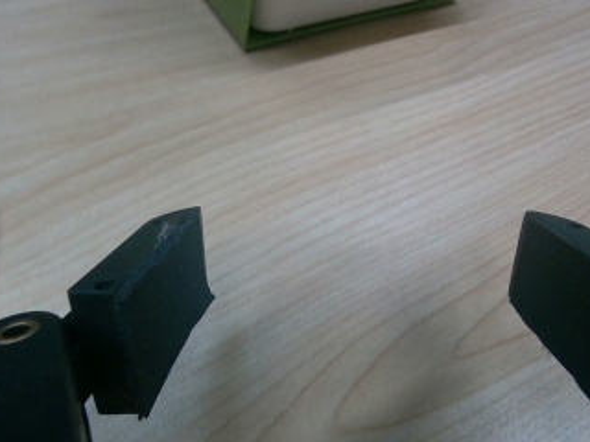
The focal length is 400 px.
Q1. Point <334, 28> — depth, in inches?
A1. 8.3 in

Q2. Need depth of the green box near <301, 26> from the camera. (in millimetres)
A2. 196 mm

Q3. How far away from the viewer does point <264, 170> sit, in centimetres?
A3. 15.0 cm

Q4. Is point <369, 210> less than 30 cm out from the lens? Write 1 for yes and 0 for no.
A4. 1

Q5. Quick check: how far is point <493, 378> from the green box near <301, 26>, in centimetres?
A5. 17.3 cm

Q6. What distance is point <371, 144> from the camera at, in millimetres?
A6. 159 mm

